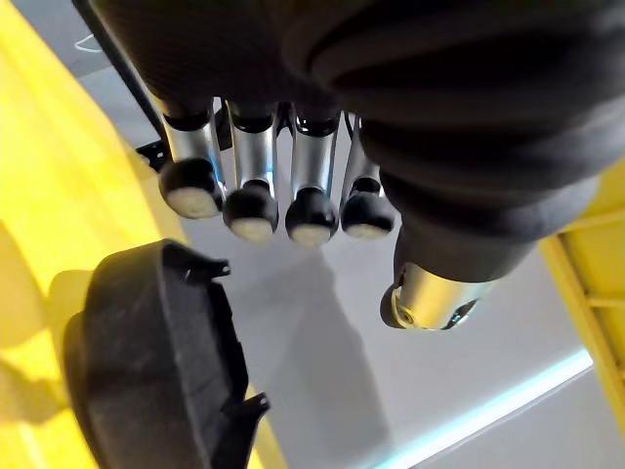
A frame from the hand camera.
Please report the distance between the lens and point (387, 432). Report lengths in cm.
80.5 cm.
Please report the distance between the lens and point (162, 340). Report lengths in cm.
11.9 cm.
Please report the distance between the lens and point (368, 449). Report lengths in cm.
79.1 cm.
